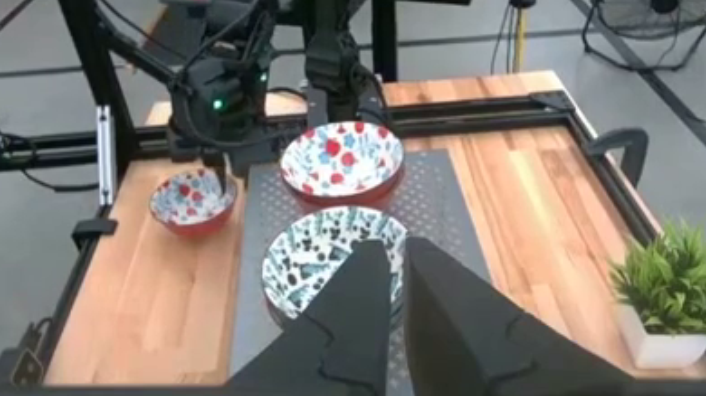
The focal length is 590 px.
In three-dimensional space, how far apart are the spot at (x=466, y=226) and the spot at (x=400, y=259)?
51.5 cm
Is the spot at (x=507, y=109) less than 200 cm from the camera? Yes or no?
Yes
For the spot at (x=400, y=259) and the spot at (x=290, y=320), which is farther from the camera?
The spot at (x=290, y=320)
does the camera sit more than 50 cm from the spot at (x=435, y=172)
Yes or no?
Yes
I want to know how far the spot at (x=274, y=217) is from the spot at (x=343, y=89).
31.6 cm
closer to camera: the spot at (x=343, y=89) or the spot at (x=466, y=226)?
The spot at (x=466, y=226)
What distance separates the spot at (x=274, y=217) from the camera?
61.6 cm
